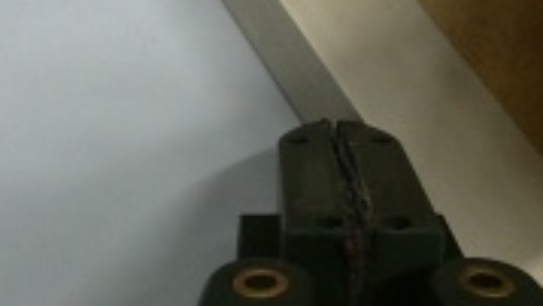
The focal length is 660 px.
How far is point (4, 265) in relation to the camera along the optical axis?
4.14 inches

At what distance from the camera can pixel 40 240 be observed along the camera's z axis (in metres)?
0.108

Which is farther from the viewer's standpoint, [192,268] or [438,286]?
[192,268]

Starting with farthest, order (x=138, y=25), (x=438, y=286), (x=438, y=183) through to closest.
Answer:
(x=138, y=25)
(x=438, y=183)
(x=438, y=286)

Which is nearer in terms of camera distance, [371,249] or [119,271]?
[371,249]

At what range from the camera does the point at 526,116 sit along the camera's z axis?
13.0cm

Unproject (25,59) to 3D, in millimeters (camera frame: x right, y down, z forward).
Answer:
(-46, -18, 124)

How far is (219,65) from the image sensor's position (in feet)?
0.392

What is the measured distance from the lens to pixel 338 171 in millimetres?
91

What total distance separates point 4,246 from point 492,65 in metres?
0.100

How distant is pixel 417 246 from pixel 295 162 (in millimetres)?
22

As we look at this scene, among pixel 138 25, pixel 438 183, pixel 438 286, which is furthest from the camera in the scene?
pixel 138 25

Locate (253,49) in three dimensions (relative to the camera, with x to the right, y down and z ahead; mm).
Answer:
(-3, -19, 124)

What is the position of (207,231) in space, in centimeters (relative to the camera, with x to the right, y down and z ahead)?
(-1.1, 1.4, 11.5)

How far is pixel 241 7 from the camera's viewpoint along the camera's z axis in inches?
4.90

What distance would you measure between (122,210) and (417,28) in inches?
2.53

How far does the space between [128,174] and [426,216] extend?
0.058 meters

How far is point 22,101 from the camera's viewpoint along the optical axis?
4.70 inches

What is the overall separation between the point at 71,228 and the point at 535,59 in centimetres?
10.0

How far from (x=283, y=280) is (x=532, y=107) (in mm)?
81

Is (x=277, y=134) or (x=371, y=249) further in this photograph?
(x=277, y=134)

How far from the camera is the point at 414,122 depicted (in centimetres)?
11.0

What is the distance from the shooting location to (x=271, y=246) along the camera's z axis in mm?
86
